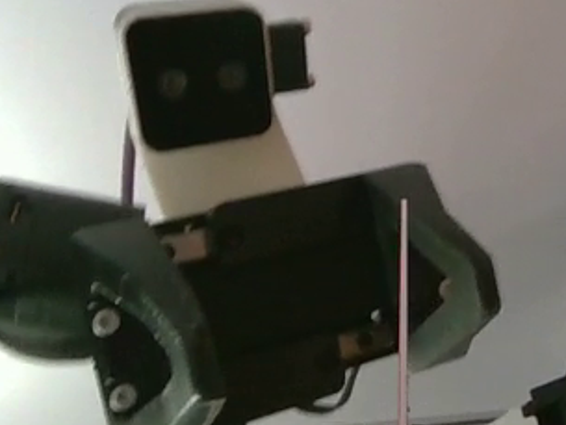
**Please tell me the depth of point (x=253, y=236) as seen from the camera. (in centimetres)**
22.9 cm

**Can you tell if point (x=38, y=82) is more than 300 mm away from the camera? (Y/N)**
Y

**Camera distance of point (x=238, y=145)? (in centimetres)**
23.9 cm

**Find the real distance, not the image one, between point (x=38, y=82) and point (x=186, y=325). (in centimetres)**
57.0 cm

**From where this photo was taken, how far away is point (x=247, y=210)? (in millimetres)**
230 mm

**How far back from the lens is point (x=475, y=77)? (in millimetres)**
667 mm

